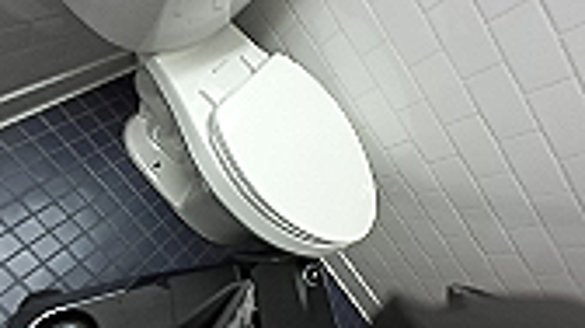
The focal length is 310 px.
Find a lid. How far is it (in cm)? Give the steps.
Pixel: (283, 134)
Opposite edges: (240, 93), (367, 231)
Size in the image = sqrt((367 - 240)^2 + (231 - 93)^2) = 188 px
Real size: about 41.7 cm
Depth = focal length * real size / size in the image = 310 * 41.7 / 188 = 68.8 cm
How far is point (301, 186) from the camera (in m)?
0.628
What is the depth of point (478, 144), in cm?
67.7
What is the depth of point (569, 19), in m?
0.494
